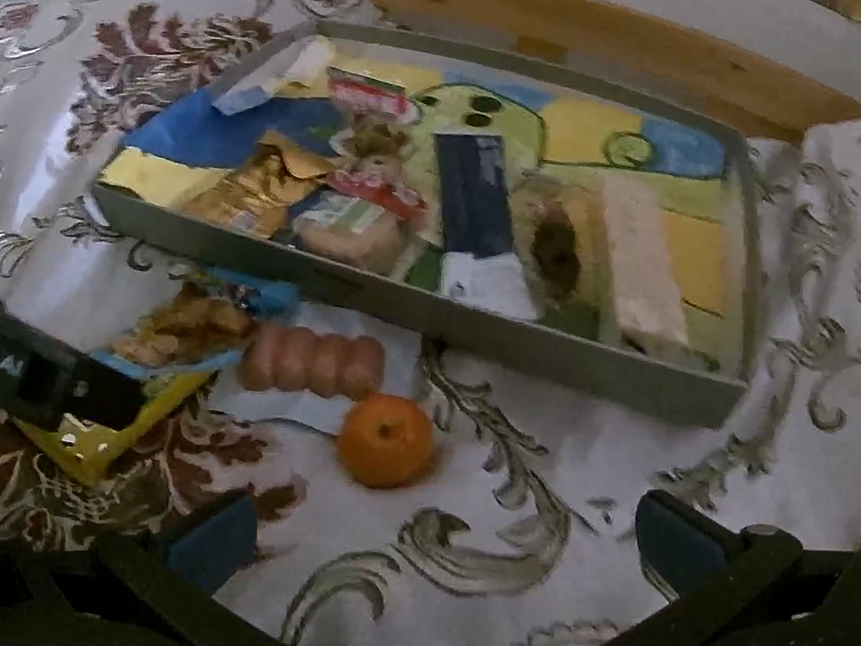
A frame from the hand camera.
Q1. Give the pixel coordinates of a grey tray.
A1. (518,334)

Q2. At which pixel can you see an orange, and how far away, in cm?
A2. (386,441), 21.9 cm

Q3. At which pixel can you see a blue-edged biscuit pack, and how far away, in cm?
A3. (188,324), 24.0 cm

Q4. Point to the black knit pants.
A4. I can't spot any black knit pants.

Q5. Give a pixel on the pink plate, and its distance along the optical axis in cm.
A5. I can't see the pink plate here.

